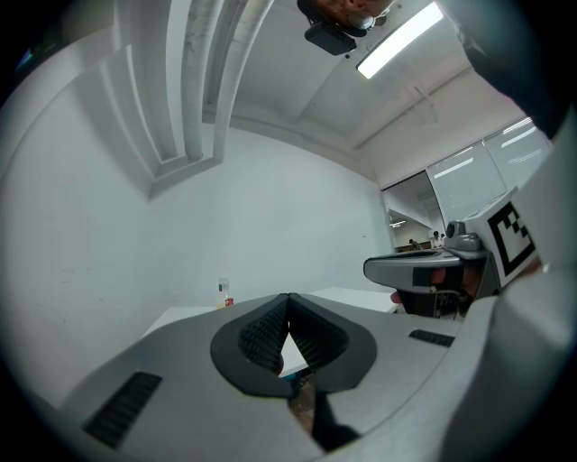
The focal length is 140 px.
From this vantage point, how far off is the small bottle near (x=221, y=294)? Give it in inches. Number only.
18.4
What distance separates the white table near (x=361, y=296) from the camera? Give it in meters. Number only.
0.747
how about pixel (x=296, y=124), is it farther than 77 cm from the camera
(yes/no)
yes
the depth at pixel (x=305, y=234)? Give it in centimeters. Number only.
127.9
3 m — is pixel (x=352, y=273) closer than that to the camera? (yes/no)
yes
